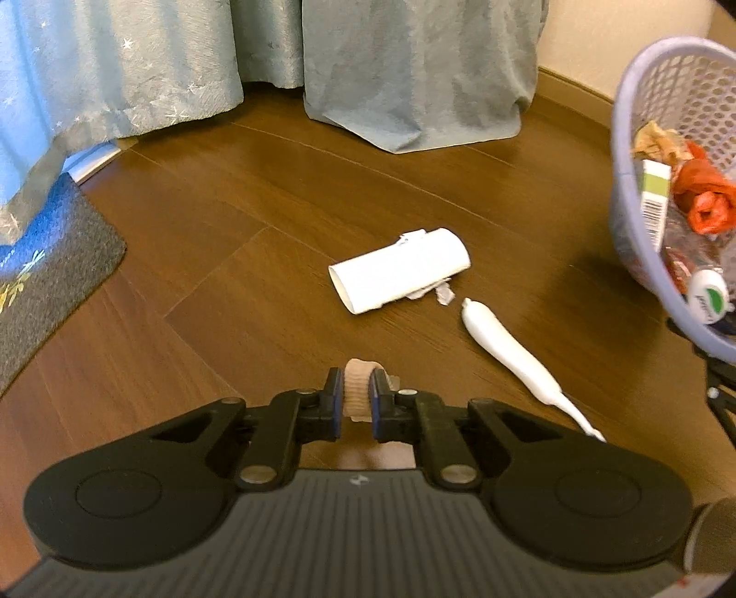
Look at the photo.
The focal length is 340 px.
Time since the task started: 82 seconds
Input: Has the white tube @ [398, 269] got more than 13 cm of space between it and the camera? (yes/no)
Output: Yes
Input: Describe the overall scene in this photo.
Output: A black gripper reaches over a brown wood-look floor, with a small beige ribbed object at its jaws. A white roll and a long, slender white object lie on the floor nearby. A lavender basket of assorted items stands on the right, with pale curtains at the back and a dark mat on the left.
Input: Say which is nearer to the lens: the point at [545, 44] or the point @ [357, 391].
Output: The point @ [357, 391]
Input: I need to know which is nearer the camera, the wood floor @ [230, 258] or the point @ [504, 352].
Output: The point @ [504, 352]
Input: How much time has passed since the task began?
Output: 82 seconds
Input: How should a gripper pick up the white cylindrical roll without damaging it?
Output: Grip it gently across its sides so that it isn't crushed.
